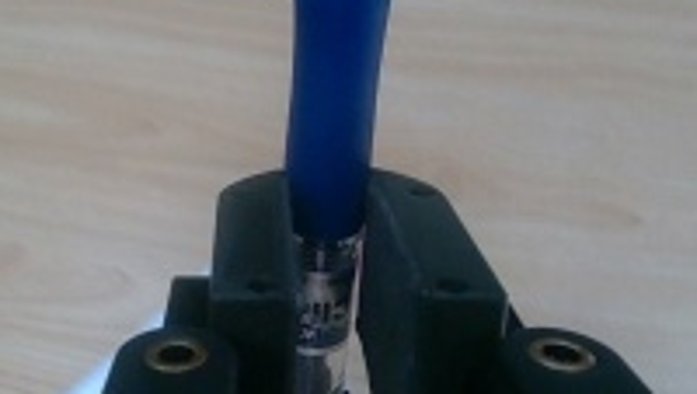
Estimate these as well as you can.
[INFO] the surface at (231, 336) ↔ the blue pen seen at (339, 64) distance: 3.6 cm
[INFO] camera-to-surface at (78, 332) distance: 22.2 cm
[INFO] sensor-to-surface at (660, 71) distance: 27.5 cm
